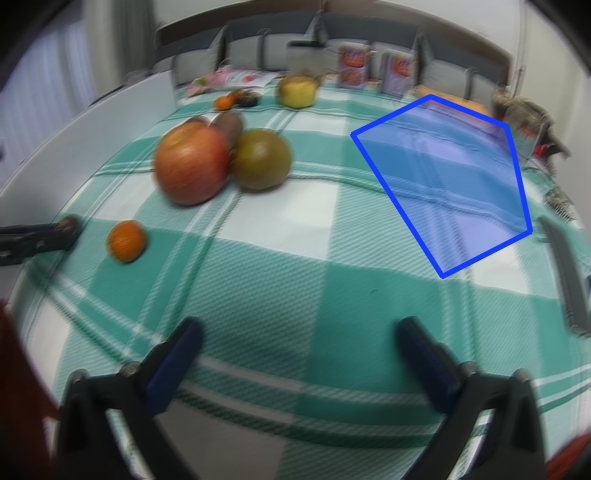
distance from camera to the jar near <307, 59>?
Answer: 14.1 inches.
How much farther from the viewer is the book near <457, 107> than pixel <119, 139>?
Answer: 4.0 inches.
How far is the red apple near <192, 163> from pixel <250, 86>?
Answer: 16.3 inches.
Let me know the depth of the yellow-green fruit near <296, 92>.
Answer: 10.7 inches.
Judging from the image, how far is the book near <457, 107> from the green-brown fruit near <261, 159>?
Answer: 21.1 inches.
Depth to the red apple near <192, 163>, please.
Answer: 5.3 inches.
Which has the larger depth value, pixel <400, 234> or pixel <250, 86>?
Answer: Pixel <250, 86>.
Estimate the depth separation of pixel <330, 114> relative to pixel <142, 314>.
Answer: 7.0 inches.
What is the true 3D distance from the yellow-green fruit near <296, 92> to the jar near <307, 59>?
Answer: 8.1 inches.
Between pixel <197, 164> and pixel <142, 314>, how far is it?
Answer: 4.1 inches.
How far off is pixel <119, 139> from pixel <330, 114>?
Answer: 13.6 inches.
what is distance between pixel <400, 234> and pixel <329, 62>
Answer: 50.4 inches.
